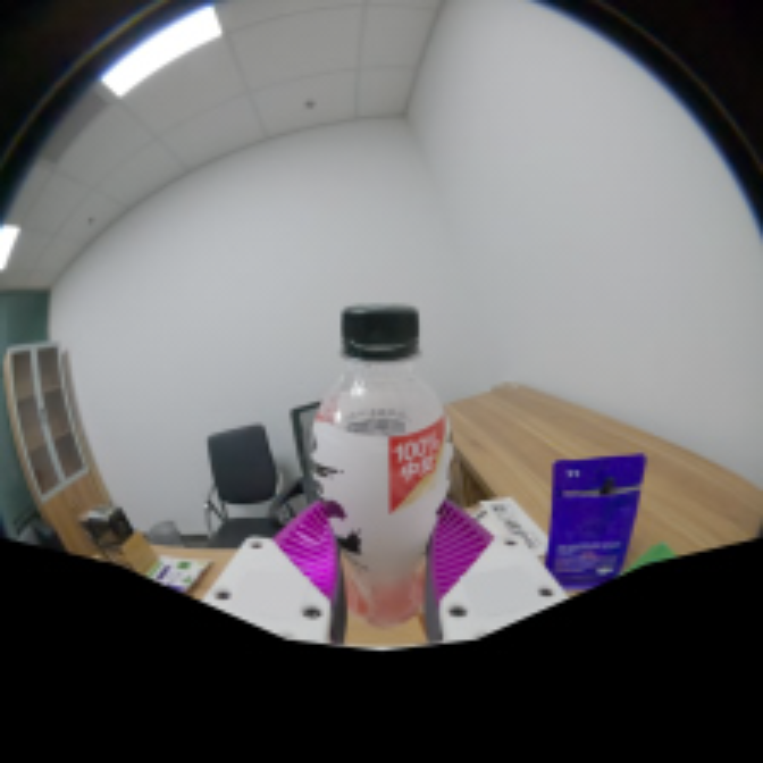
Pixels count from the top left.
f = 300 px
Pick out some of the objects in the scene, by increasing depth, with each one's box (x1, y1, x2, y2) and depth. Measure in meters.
purple pouch: [545, 453, 647, 589]; 0.249 m
black office chair: [290, 402, 320, 504]; 1.241 m
black office chair: [204, 426, 303, 548]; 1.323 m

